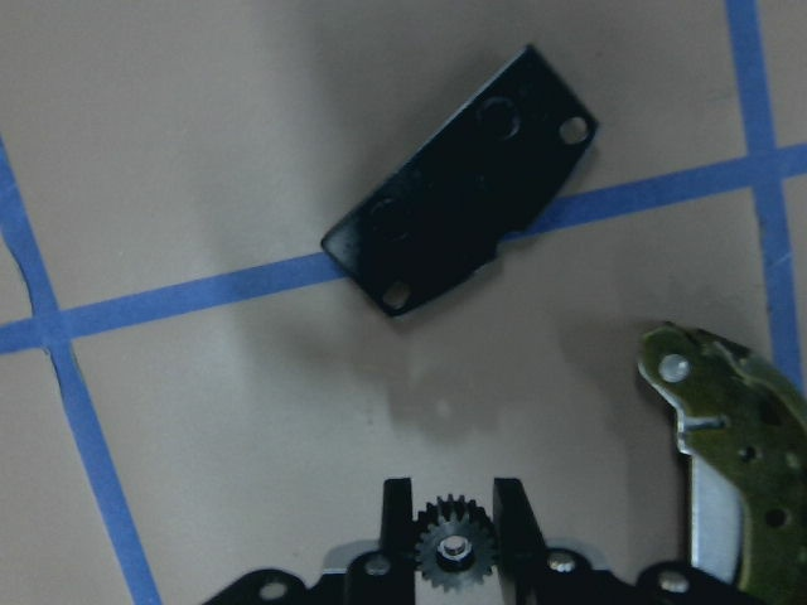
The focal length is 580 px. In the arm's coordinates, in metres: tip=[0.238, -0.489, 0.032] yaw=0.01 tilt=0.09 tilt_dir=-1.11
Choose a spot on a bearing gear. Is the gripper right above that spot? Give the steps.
Bearing gear: pixel (454, 550)
Going straight down, the gripper lands at: (451, 513)
Offset right in the image ≈ 0.000 m
Offset up in the image ≈ -0.006 m
Image right, in the arm's axes = (cos(yaw), sin(yaw)) = (cos(0.01), sin(0.01)) = (1.000, 0.010)
Image up, in the arm's axes = (-sin(yaw), cos(yaw)) = (-0.010, 1.000)
Move = offset right × image right + offset up × image up = 0.000 × (1.000, 0.010) + (-0.006) × (-0.010, 1.000) = (0.000, -0.006) m
Target = tip + move = (0.238, -0.489) + (0.000, -0.006) = (0.238, -0.495) m
Distance to move = √(0.000² + (-0.006)²) = 0.006 m
Lined up (within 0.02 m)? 0.006 < 0.02, so yes
